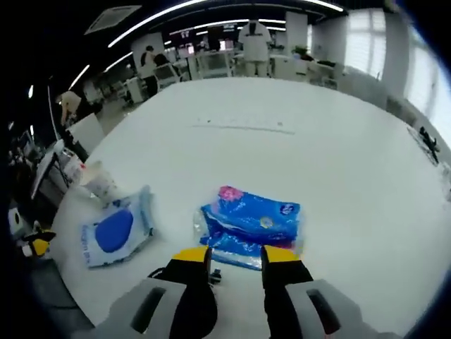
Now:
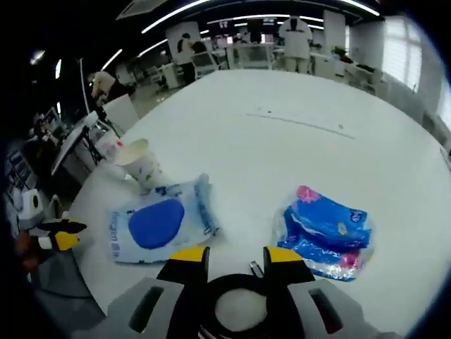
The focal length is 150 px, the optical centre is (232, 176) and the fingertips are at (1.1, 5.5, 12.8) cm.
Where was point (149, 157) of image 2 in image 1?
[104, 176]
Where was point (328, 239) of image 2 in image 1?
[248, 233]
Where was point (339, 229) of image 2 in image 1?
[261, 223]
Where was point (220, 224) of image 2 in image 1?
[158, 226]
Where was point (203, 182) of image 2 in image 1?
[144, 192]
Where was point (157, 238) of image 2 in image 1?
[114, 242]
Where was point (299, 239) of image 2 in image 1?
[222, 235]
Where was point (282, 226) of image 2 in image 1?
[200, 223]
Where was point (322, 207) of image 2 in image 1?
[245, 204]
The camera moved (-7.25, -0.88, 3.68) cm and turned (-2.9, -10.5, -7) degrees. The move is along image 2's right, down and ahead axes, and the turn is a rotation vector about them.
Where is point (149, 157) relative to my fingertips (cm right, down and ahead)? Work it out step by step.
Match in image 1: (104, 176)
Lens distortion: too large to triangulate
Depth ≈ 22.2 cm
Right of the camera ≈ -13.9 cm
Down from the camera ≈ -3.1 cm
Offset = (right, down, depth) - fingertips = (-13.9, -3.1, 22.2) - (1.1, 5.5, 12.8) = (-15.0, -8.6, 9.4) cm
Would closing now pinch that exact spot? no
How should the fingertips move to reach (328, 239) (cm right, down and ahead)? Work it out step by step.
Match in image 1: (248, 233)
Lens distortion: too large to triangulate
Depth ≈ 14.5 cm
Right of the camera ≈ 11.8 cm
Down from the camera ≈ 7.7 cm
Offset = (right, down, depth) - fingertips = (11.8, 7.7, 14.5) - (1.1, 5.5, 12.8) = (10.7, 2.2, 1.7) cm
Would closing now pinch that exact spot? no
